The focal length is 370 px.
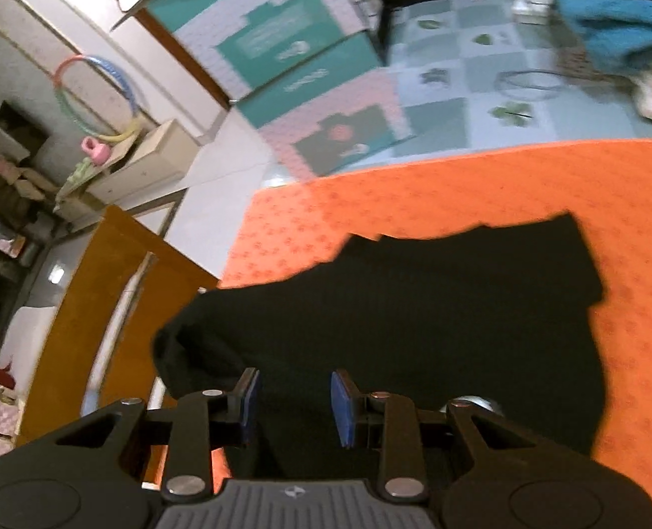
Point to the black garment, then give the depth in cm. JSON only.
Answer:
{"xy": [406, 329], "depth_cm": 29.9}

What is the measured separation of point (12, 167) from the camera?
9.908 feet

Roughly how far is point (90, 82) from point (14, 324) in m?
1.988

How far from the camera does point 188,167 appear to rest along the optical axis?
102.23 inches

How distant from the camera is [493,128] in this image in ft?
1.246

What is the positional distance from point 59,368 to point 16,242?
4.919m

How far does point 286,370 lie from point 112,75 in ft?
9.136

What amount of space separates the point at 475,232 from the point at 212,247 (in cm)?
174.6

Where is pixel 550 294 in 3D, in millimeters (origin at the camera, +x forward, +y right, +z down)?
(245, 172, 20)

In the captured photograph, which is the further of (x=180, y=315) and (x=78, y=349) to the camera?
(x=78, y=349)

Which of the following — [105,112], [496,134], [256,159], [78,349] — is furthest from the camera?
[105,112]

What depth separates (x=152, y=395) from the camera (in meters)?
0.555

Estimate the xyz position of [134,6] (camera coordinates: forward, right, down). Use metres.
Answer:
(0.276, -0.188, -0.272)

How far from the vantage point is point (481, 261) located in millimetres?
296

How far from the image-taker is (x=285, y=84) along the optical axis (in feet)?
1.180

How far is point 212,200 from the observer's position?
7.077ft

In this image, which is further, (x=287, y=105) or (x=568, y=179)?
(x=287, y=105)

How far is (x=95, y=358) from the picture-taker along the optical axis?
0.491 m
